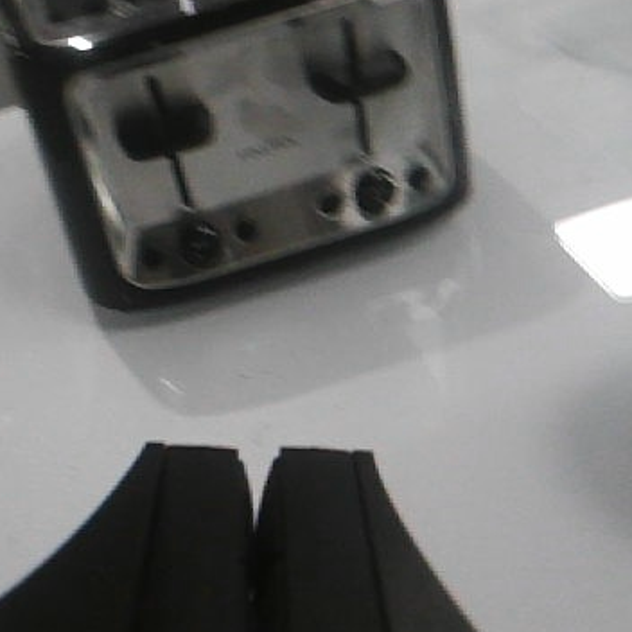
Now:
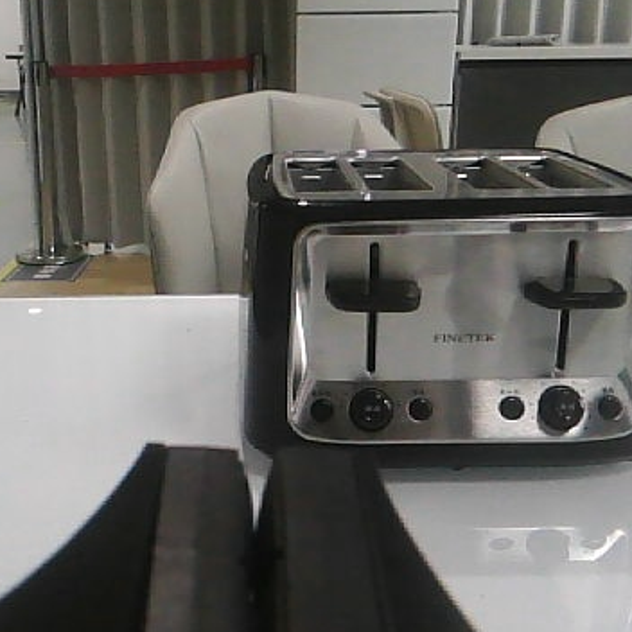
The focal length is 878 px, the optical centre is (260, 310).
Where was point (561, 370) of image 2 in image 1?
[367, 154]
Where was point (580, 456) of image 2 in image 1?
[404, 231]
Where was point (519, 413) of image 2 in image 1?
[339, 207]
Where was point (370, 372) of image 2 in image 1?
[188, 207]
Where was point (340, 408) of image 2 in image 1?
[170, 251]
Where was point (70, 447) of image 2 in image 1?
out of view
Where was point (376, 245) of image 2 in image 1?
[152, 78]
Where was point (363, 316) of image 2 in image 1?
[162, 159]
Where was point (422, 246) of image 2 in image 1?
[200, 67]
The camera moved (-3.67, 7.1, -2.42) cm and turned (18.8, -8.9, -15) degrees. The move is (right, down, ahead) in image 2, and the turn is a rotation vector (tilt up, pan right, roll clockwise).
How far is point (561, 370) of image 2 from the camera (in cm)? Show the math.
In image 1: (367, 154)
Lens distortion: small
With the camera's turn undone = (367, 154) rotated by (-18.8, 8.9, 15) degrees = (509, 495)
Parallax in y = 495 − 370 = 125 px
Pixels from centre = 495 − 310 = 185 px
Depth = (focal length × move down − pixels from centre × move ahead) / parallax = (878 × 7.1 − 185 × (-2.42)) / 125 = (6233.8 − (-447.7)) / 125 = 6681.5 / 125 = 53.5 cm
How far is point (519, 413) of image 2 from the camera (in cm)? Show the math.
In image 1: (339, 207)
Lens distortion: small
With the camera's turn undone = (339, 207) rotated by (-18.8, 8.9, 15) degrees = (469, 541)
Parallax in y = 541 − 413 = 128 px
Pixels from centre = 541 − 310 = 231 px
Depth = (focal length × move down − pixels from centre × move ahead) / parallax = (878 × 7.1 − 231 × (-2.42)) / 128 = (6233.8 − (-559.02)) / 128 = 6792.82 / 128 = 53.1 cm
